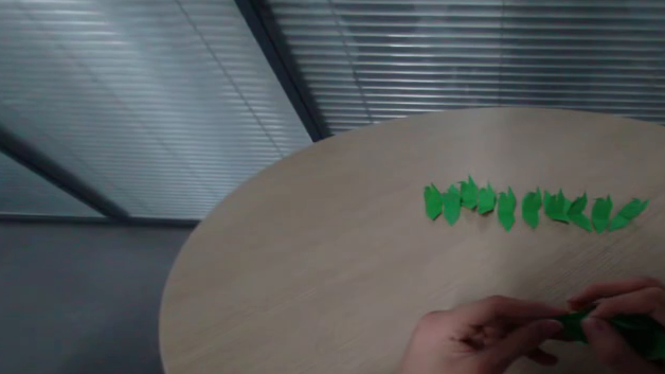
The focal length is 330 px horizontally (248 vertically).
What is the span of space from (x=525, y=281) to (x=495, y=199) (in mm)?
166

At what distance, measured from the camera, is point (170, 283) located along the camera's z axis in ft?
1.420

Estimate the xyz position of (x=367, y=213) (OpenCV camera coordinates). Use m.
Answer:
(0.040, 0.042, 0.469)

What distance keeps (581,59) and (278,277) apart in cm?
93.1

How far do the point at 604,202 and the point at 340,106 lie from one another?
94.8 centimetres

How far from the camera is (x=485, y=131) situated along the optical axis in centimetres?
64.1

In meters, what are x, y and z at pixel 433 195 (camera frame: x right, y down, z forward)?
(0.118, 0.006, 0.431)

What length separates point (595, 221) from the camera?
33.5cm

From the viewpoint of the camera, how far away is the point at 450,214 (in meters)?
0.418

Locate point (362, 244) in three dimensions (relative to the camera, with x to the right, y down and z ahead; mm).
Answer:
(28, 86, 413)

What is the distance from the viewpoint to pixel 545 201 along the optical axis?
38.0 centimetres

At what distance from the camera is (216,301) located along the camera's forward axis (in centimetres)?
38.5

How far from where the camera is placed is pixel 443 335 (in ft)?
0.545

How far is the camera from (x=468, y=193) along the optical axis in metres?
0.429

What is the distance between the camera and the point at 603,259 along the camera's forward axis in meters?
0.279
